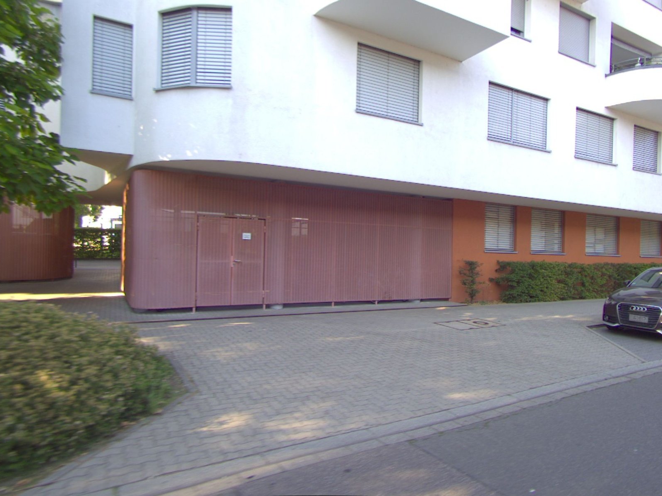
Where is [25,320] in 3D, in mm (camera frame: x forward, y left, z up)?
(3821, 2917, -665)

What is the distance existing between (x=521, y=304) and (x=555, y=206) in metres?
5.23

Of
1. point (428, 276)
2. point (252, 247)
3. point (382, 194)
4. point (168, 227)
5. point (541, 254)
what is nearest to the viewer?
point (168, 227)

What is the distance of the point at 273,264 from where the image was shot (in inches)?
393

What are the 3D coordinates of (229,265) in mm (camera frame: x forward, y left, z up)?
(9428, 2360, -400)

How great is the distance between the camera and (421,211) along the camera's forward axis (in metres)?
12.2

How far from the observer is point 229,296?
9451 millimetres

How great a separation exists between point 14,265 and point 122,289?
5.45m

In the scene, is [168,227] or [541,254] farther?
[541,254]

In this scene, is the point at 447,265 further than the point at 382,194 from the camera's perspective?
Yes

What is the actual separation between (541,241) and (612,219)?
15.4ft

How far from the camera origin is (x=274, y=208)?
998 cm

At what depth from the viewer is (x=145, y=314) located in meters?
8.62

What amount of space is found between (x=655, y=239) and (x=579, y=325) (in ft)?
46.1

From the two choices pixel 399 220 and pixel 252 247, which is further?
pixel 399 220

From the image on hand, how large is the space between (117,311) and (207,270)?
2.09 m

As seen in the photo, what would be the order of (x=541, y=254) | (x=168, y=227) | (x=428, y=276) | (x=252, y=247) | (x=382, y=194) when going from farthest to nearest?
(x=541, y=254) > (x=428, y=276) > (x=382, y=194) > (x=252, y=247) > (x=168, y=227)

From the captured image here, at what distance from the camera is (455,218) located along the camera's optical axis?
12.9m

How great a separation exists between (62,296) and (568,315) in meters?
12.8

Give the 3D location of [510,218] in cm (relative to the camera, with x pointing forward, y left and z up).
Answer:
(1424, -621, 99)

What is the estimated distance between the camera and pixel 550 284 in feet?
45.4

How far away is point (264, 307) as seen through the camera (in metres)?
9.96

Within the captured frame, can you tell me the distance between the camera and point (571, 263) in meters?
14.5
